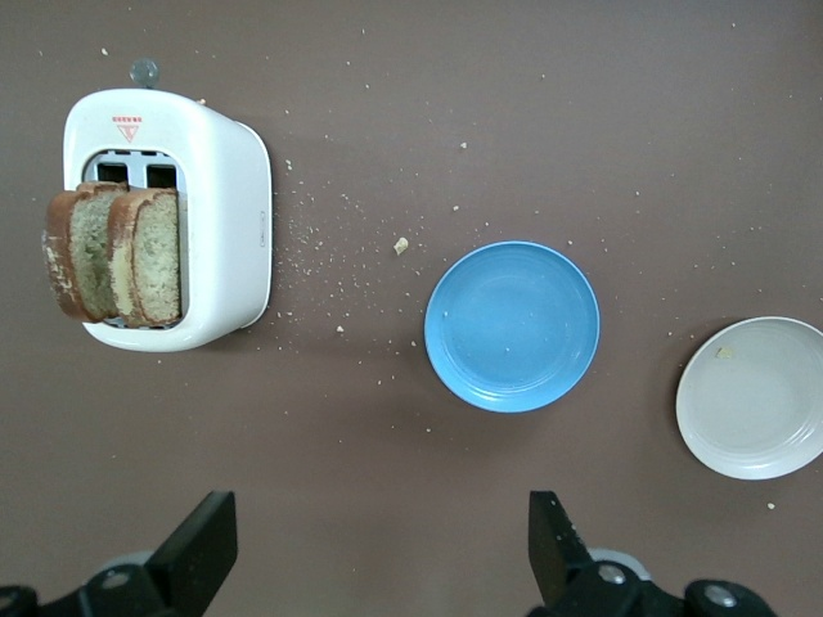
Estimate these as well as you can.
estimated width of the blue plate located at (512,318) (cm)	19.6
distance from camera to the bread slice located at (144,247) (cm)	37.5
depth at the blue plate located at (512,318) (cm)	58.1
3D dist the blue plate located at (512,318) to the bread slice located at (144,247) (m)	0.382
